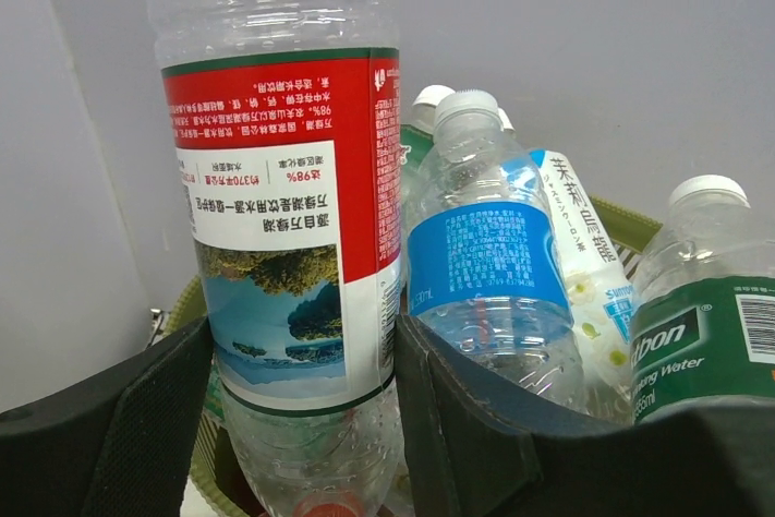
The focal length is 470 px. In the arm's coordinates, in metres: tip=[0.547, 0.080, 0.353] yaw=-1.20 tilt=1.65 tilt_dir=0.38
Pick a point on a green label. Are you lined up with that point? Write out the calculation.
Green label: at (706, 332)
Going straight down, the gripper lands at: (301, 326)
Gap right in the picture ≈ 0.127 m
Gap up in the picture ≈ -0.003 m
Picture right, in the arm's axes = (cos(yaw), sin(yaw)) = (cos(-1.20), sin(-1.20)) = (0.362, -0.932)
Picture up, in the arm's axes = (-sin(yaw), cos(yaw)) = (0.932, 0.362)
Move = gap right × picture right + gap up × picture up = 0.127 × (0.362, -0.932) + (-0.003) × (0.932, 0.362) = (0.043, -0.119) m
Goal = tip + move = (0.547, 0.080) + (0.043, -0.119) = (0.590, -0.039) m
Length of the move = √(0.043² + (-0.119)²) = 0.127 m
Lined up (within 0.02 m)? 0.127 ≥ 0.02, so no
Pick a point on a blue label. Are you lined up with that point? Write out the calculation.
Blue label: at (482, 245)
Going straight down, the gripper lands at: (301, 326)
Gap right in the picture ≈ 0.066 m
Gap up in the picture ≈ 0.038 m
Picture right, in the arm's axes = (cos(yaw), sin(yaw)) = (cos(-1.20), sin(-1.20)) = (0.362, -0.932)
Picture up, in the arm's axes = (-sin(yaw), cos(yaw)) = (0.932, 0.362)
Move = gap right × picture right + gap up × picture up = 0.066 × (0.362, -0.932) + 0.038 × (0.932, 0.362) = (0.059, -0.048) m
Goal = tip + move = (0.547, 0.080) + (0.059, -0.048) = (0.606, 0.032) m
Length of the move = √(0.059² + (-0.048)²) = 0.076 m
Lined up (within 0.02 m)? 0.076 ≥ 0.02, so no
